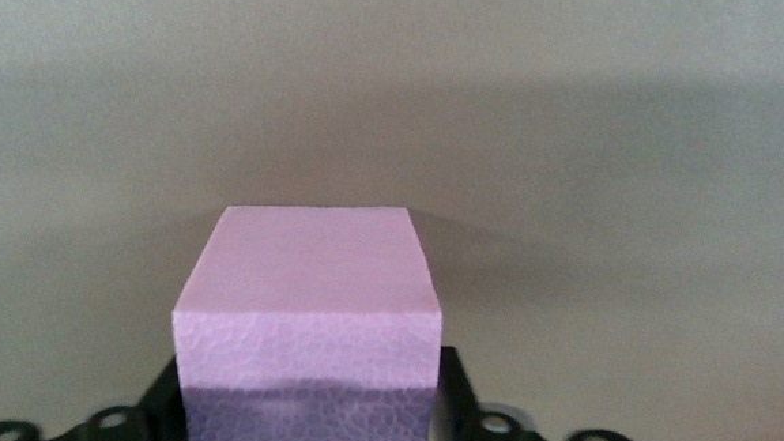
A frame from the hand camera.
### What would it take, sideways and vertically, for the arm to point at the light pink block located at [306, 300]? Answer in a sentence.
Lining the jaws up with the light pink block located at [306, 300] requires a translation of 0.000 m left and 0.039 m up.

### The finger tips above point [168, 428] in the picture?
Yes.

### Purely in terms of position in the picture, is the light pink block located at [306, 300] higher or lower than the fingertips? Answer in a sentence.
The light pink block located at [306, 300] is higher in the picture.

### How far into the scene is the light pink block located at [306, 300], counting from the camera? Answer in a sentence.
Seen from the camera, the light pink block located at [306, 300] lies at a depth of 0.121 m.

